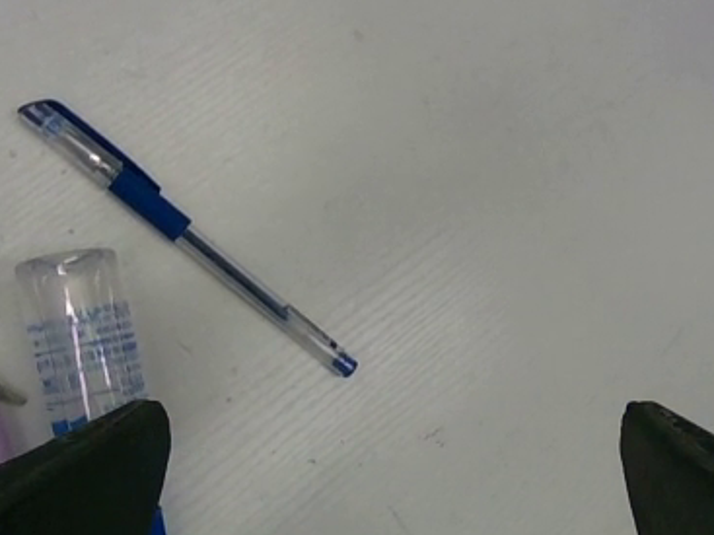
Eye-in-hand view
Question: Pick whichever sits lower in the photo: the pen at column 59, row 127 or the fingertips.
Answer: The fingertips are lower in the photo.

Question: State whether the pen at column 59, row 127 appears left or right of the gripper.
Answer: I'm going with left.

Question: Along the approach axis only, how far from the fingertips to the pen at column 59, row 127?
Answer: I'd say 13.4 cm.

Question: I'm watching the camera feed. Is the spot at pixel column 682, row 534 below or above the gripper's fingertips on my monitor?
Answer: In the photo, the spot at pixel column 682, row 534 is below the gripper's fingertips.

